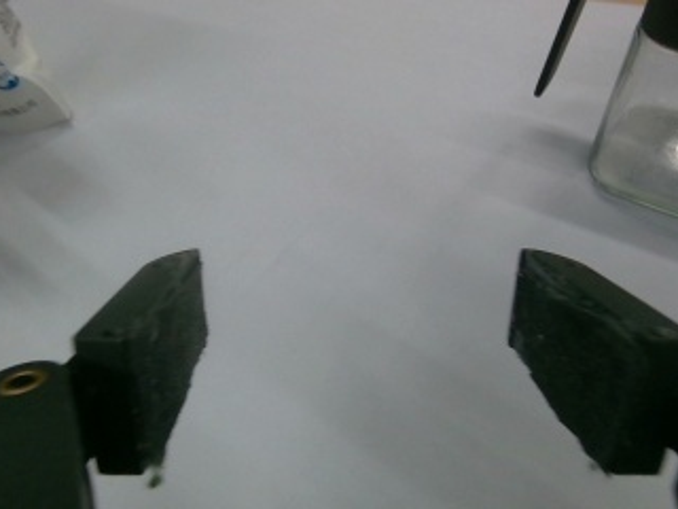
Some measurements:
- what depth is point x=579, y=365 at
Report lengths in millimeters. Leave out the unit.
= 77
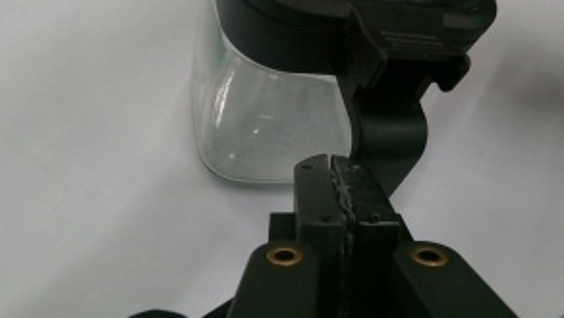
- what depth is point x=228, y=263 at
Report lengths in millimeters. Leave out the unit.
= 147
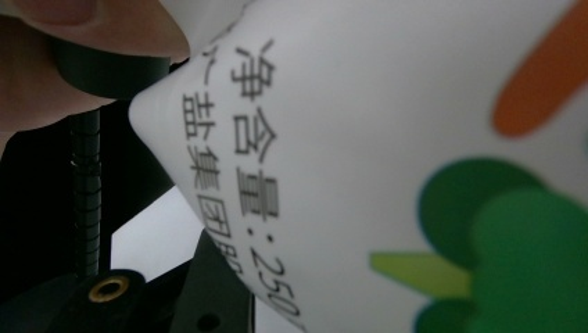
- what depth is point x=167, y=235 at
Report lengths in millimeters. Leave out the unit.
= 337
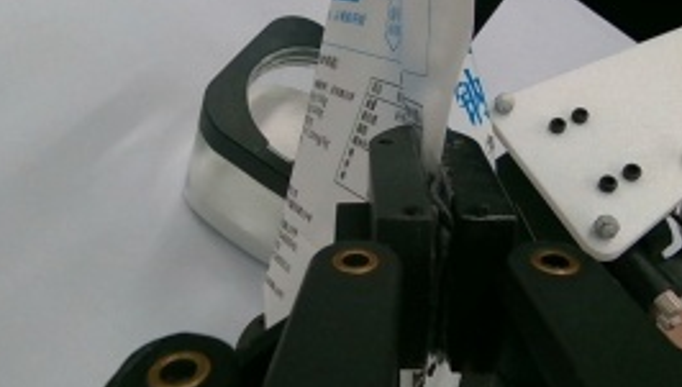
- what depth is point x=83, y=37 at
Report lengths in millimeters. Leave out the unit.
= 292
